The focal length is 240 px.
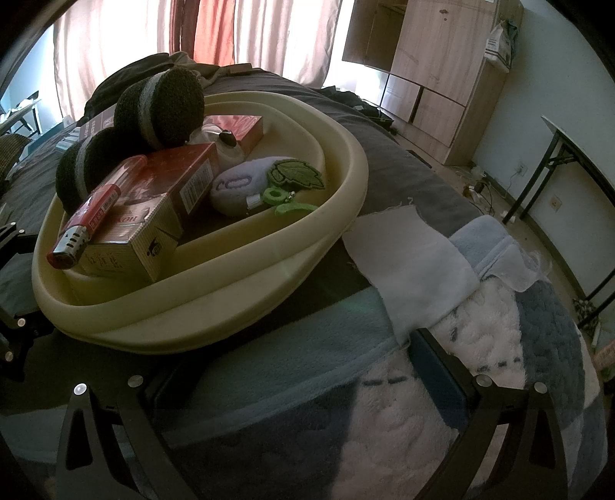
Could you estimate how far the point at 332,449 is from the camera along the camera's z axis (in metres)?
0.07

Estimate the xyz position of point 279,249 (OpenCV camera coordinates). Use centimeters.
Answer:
(-1.1, -0.3, 8.9)

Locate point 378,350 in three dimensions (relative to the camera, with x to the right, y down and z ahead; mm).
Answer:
(33, 43, 103)

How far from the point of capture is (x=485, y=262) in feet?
0.46

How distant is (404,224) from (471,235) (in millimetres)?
61

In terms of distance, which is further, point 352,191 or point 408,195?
point 408,195

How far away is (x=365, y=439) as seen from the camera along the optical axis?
0.08 meters

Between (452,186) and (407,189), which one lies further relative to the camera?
(452,186)

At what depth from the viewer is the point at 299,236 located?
0.09 m

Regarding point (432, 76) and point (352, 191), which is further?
point (432, 76)

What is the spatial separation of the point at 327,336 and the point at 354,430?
0.151 feet

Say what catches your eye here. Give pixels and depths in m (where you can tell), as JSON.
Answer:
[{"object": "wardrobe", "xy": [442, 77], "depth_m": 1.084}, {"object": "fluffy towel", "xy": [416, 263], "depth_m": 0.135}, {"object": "green leaf", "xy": [296, 174]}, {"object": "cream basin", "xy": [231, 307], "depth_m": 0.077}, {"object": "red lighter", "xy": [88, 215]}]

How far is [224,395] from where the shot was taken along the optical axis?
8.7cm

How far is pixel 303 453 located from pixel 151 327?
0.254ft

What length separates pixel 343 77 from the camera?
5.329ft

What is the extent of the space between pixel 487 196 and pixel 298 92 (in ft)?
5.20

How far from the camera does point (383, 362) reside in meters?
0.10

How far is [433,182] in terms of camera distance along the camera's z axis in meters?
0.20
